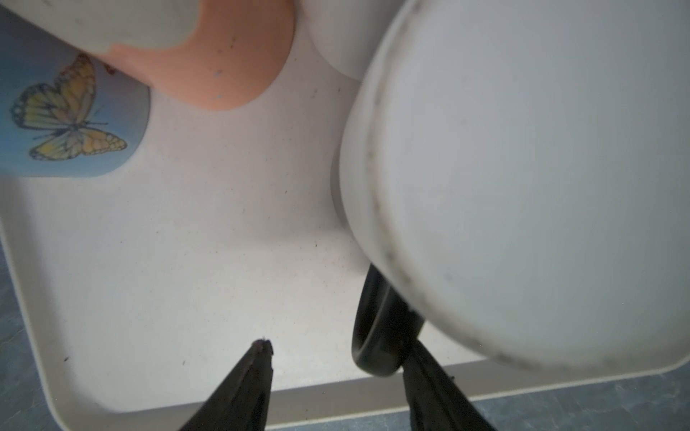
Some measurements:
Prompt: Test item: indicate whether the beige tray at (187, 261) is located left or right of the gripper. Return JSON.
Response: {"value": "left"}

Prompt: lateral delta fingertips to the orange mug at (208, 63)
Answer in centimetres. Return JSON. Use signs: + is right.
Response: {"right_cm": -5}

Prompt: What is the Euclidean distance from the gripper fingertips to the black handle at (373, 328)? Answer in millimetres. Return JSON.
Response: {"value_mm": 21}

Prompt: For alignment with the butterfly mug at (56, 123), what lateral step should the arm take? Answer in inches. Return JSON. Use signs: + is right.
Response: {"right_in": -4}

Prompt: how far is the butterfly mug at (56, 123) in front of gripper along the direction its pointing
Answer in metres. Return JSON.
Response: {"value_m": 0.04}

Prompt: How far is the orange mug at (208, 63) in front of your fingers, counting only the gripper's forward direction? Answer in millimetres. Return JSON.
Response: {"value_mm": 46}

